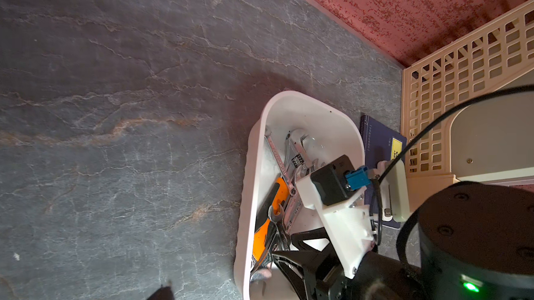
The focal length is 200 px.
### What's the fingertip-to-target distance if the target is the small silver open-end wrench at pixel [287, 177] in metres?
about 0.200 m

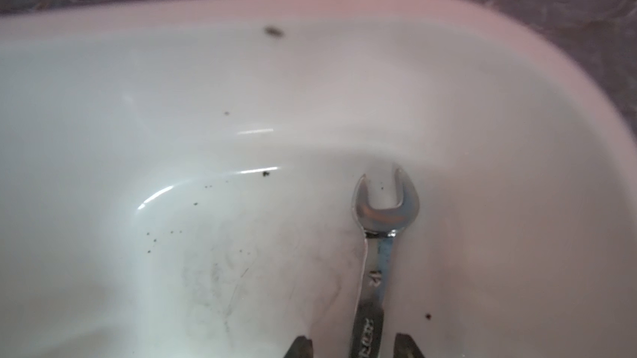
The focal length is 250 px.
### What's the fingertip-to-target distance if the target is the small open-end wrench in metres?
about 0.048 m

